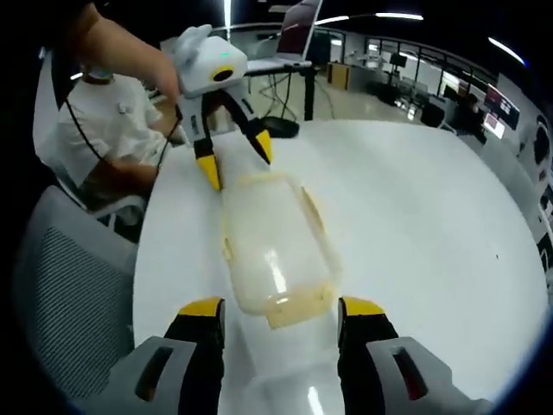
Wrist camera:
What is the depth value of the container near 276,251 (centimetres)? 20.2 centimetres.
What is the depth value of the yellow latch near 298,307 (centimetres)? 16.1 centimetres.
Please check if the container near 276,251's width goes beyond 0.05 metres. yep
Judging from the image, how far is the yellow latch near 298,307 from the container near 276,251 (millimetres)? approx 67 millimetres
